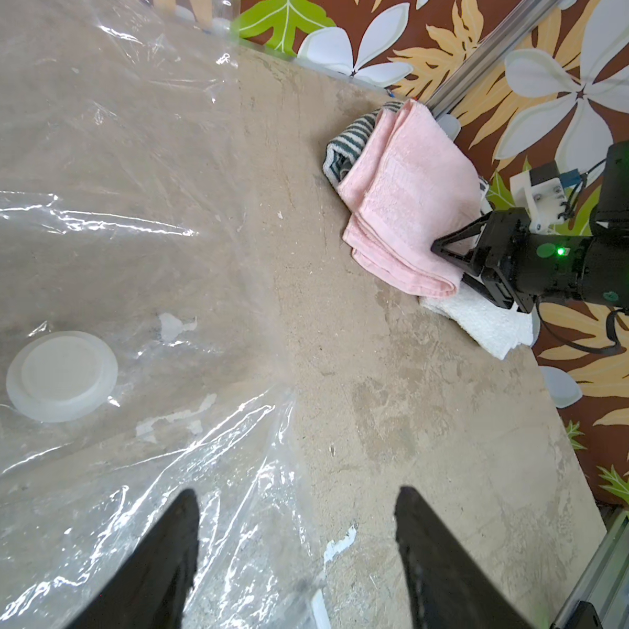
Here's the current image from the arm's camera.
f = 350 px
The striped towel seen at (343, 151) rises 4.9 cm from the table.
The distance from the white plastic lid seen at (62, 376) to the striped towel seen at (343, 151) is 34.5 cm.
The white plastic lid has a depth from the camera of 20.4 cm.
